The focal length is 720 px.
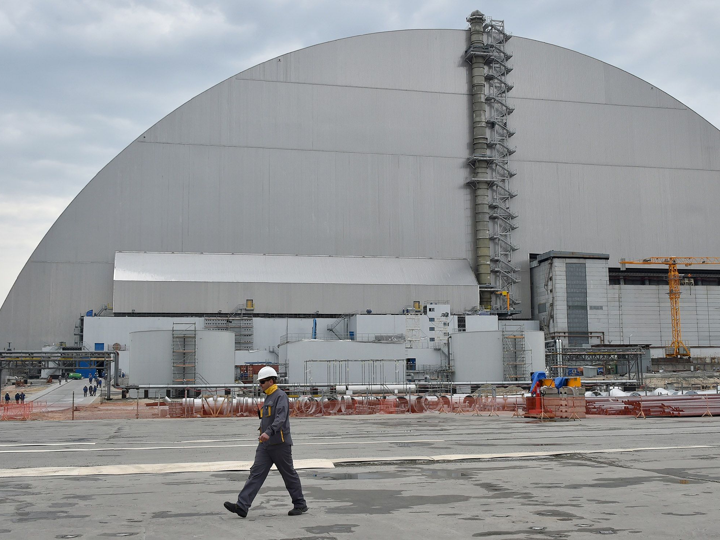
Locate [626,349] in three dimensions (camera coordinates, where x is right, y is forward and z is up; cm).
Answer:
(2629, 7078, -785)

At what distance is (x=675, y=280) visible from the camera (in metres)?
74.9

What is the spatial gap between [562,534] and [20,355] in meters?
56.0

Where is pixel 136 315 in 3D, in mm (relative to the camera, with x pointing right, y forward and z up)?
(-20530, 65801, -4178)

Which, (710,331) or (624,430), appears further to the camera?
(710,331)

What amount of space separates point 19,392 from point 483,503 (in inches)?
2045

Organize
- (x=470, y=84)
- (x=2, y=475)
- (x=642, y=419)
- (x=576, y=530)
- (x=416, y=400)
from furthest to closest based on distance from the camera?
(x=470, y=84), (x=416, y=400), (x=642, y=419), (x=2, y=475), (x=576, y=530)

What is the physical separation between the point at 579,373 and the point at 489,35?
3699cm

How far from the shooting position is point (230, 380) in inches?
2056

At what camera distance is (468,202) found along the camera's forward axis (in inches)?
2974

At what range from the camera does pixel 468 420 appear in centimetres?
2747

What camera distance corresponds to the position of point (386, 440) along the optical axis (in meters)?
18.8

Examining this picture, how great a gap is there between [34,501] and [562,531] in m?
6.81

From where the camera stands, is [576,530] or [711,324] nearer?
[576,530]

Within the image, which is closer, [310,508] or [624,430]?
[310,508]

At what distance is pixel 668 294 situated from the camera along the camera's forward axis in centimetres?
7599

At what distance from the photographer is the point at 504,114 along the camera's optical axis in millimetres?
76869

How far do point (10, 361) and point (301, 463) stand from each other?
45.9m

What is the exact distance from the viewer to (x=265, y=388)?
9.42 metres

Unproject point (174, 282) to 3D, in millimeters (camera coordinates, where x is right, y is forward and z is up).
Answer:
(-17171, 66126, -1144)

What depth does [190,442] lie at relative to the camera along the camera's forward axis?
19031mm

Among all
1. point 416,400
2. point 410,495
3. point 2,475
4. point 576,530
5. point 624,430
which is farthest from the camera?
point 416,400

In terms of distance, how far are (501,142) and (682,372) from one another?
29.4 m
